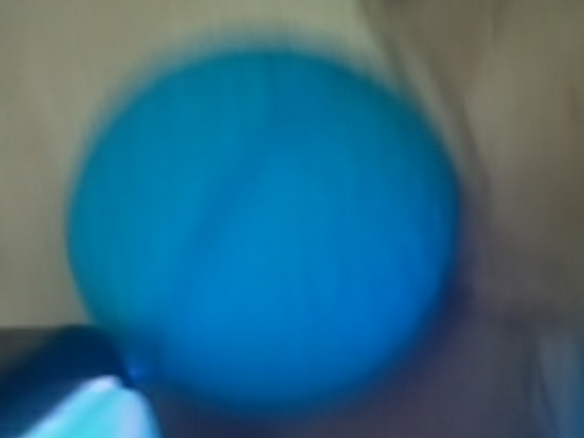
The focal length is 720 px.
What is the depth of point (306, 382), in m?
0.065
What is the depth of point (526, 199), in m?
0.090
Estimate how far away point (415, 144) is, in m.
0.068
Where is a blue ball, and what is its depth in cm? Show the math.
Location: (325, 275)
Edge pixels: (204, 396), (321, 54)
Apparent span = √((321 − 204)² + (396 − 54)²) = 361 px
Physical span ≈ 3.3 cm
Distance = focal length × physical span ÷ apparent span = 720 × 3.3 ÷ 361 = 6.6 cm
